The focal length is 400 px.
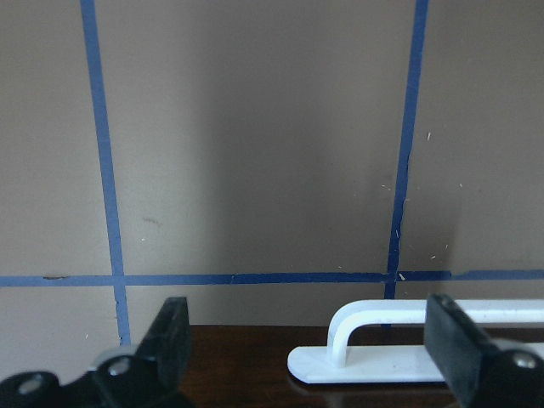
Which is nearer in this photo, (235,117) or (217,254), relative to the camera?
(235,117)

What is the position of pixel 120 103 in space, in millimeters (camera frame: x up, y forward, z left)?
(76, 303, 121)

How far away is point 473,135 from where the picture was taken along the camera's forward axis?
0.323 meters

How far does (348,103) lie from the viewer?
1.021ft

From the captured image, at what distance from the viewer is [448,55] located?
305 millimetres

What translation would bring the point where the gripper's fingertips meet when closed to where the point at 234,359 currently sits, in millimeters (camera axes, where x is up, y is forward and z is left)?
(-41, 43, 34)

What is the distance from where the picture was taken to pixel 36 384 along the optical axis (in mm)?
91

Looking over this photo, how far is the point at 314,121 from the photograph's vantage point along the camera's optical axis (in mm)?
314

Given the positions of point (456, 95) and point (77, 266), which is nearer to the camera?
point (456, 95)

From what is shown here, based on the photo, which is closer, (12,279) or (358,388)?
(358,388)

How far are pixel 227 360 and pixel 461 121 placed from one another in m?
0.255

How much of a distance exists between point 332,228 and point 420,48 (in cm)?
15.7

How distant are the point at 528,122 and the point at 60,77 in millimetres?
368

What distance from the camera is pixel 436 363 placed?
134mm

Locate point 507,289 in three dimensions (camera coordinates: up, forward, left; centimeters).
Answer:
(-7.9, 36.4, -21.1)

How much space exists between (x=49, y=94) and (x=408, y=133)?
0.917ft

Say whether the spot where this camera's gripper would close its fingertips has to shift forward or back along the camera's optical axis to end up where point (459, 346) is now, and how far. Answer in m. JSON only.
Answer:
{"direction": "back", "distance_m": 0.044}

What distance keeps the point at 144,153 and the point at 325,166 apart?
0.479 ft

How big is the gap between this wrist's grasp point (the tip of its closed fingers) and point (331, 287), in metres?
0.203

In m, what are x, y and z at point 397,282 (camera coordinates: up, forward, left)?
(-0.072, 0.357, -0.107)

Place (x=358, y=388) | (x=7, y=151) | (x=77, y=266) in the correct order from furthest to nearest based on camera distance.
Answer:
(x=77, y=266), (x=7, y=151), (x=358, y=388)

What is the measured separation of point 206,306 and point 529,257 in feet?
0.965

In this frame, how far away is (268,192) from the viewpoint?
0.328 meters

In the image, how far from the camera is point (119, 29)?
11.38 inches

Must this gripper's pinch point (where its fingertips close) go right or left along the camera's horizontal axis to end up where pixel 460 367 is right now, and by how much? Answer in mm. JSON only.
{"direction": "right", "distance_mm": 41}

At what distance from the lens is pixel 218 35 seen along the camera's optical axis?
293mm

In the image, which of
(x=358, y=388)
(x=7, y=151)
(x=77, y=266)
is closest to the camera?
(x=358, y=388)
